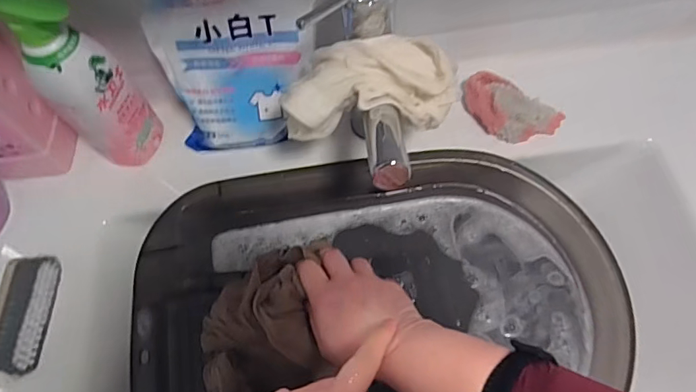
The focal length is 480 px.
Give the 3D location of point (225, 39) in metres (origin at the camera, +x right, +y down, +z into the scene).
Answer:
(-0.117, -0.149, 0.452)

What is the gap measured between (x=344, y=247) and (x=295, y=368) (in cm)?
17.0

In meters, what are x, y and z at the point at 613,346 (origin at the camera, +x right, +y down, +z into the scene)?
(0.259, 0.147, 0.465)

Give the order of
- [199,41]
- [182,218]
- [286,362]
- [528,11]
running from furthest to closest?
[528,11], [182,218], [199,41], [286,362]

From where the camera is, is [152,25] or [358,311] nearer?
[358,311]

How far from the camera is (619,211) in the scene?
0.546m

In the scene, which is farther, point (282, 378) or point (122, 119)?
point (122, 119)

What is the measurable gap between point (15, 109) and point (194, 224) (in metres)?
0.201

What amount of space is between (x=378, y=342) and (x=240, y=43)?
1.002 ft

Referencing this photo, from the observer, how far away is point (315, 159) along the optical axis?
0.520 m

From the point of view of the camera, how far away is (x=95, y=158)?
56.3 cm

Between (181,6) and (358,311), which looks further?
(181,6)

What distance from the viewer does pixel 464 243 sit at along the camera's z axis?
1.757 ft

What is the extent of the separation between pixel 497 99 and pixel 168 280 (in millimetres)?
389

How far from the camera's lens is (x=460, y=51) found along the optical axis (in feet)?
2.315

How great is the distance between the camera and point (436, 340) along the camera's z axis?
1.086ft

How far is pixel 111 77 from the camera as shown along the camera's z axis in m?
0.447

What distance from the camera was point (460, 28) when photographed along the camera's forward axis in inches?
27.13

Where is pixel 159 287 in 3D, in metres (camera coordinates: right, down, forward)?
(-0.186, 0.090, 0.478)

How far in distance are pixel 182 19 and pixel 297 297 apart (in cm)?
27.2

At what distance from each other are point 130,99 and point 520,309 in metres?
0.456

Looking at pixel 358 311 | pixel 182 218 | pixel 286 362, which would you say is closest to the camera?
pixel 358 311

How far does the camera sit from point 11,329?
0.430m
